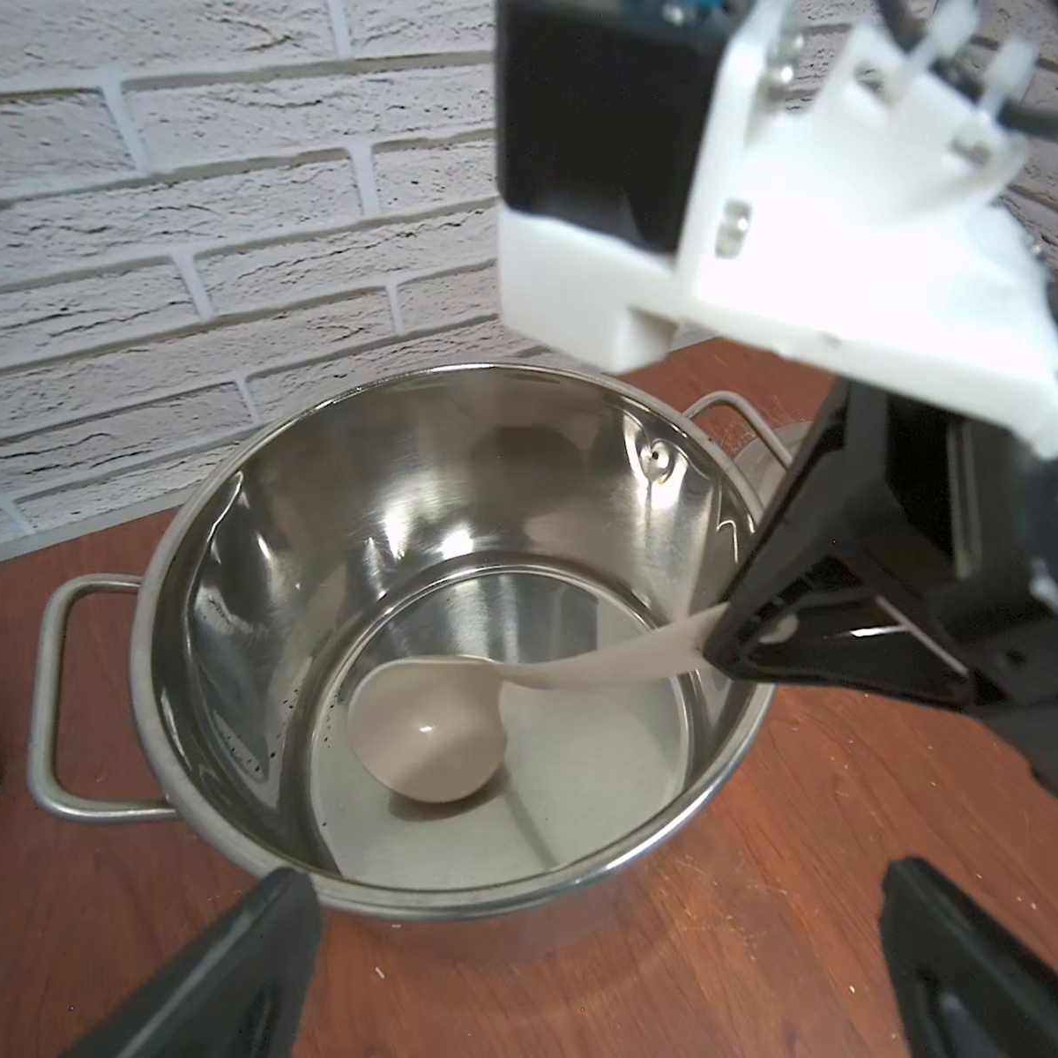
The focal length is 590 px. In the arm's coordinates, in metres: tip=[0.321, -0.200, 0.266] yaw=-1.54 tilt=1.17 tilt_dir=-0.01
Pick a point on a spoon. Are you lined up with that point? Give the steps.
Spoon: pixel (431, 762)
Where the gripper would land if it went straight down: (560, 1016)
Gap right in the picture ≈ -0.077 m
Gap up in the picture ≈ 0.105 m
Picture right, in the arm's axes = (cos(yaw), sin(yaw)) = (cos(-1.54), sin(-1.54)) = (0.031, -1.000)
Picture up, in the arm's axes = (-sin(yaw), cos(yaw)) = (1.000, 0.031)
Move = gap right × picture right + gap up × picture up = -0.077 × (0.031, -1.000) + 0.105 × (1.000, 0.031) = (0.103, 0.080) m
Target = tip + move = (0.321, -0.200) + (0.103, 0.080) = (0.424, -0.120) m
Length of the move = √(0.103² + 0.080²) = 0.130 m
Lined up (within 0.02 m)? 0.130 ≥ 0.02, so no
